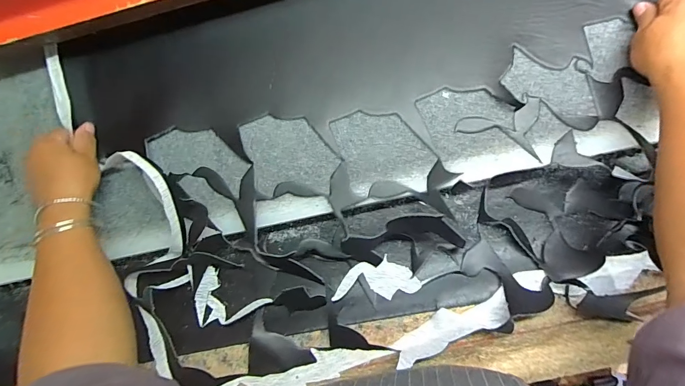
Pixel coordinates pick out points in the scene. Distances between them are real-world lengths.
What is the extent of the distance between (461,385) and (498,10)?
42.5cm

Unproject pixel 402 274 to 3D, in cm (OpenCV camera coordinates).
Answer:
(7.5, 10.1, 45.1)

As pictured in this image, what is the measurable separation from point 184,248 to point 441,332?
13.09 inches

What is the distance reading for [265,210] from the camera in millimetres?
451

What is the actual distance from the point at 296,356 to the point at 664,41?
1.726 ft

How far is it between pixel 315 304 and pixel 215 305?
13.4cm

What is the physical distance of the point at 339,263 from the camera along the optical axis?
47.3 centimetres

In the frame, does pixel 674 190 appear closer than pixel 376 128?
Yes

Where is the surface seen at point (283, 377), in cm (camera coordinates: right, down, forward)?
(-7.1, 22.2, 43.7)

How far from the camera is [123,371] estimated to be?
13.15 inches

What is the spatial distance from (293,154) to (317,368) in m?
0.264

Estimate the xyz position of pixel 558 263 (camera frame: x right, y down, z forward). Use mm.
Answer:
(259, 84, 433)

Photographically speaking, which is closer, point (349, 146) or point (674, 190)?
point (674, 190)

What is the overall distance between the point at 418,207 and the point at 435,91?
148 mm

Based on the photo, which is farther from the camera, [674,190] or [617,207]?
[617,207]

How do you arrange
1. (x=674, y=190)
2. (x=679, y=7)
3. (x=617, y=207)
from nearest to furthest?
(x=674, y=190)
(x=679, y=7)
(x=617, y=207)

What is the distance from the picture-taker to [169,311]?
50.0 centimetres

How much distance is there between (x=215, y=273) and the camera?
1.558 ft

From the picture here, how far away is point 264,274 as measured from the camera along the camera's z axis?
1.570ft

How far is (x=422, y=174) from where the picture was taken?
43.9 centimetres

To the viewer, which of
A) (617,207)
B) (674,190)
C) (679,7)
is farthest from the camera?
(617,207)

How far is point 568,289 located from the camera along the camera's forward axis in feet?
1.399

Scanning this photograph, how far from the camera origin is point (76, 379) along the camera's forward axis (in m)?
0.311
